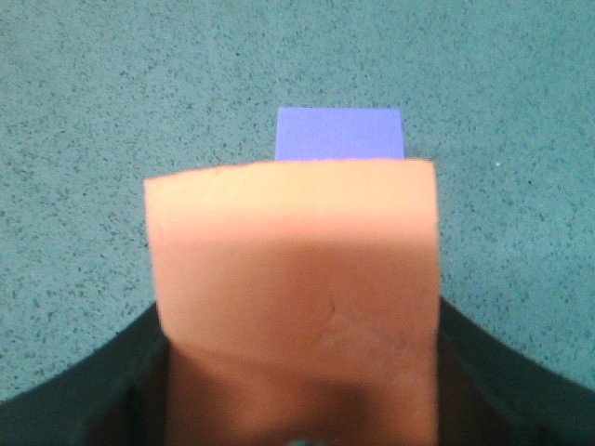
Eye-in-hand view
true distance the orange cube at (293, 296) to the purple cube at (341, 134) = 0.14 meters
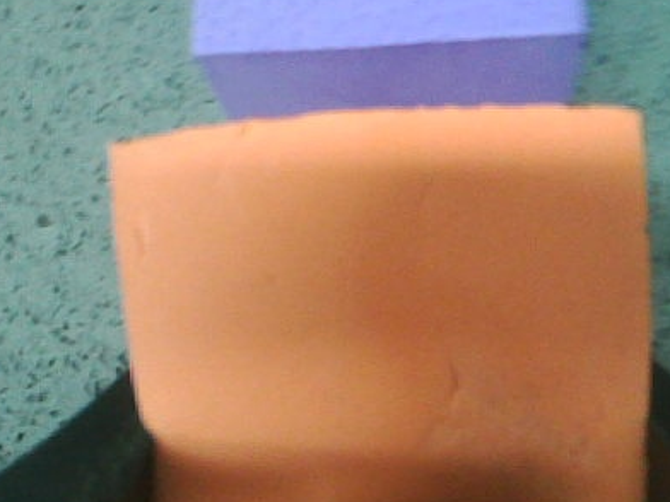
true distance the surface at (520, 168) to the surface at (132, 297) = 0.04 meters
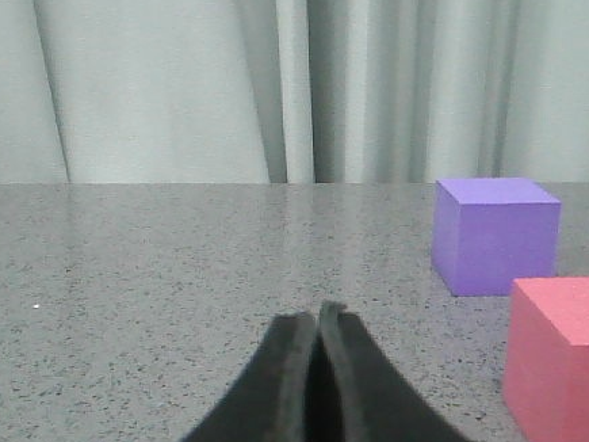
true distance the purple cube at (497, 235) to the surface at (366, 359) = 0.32 meters
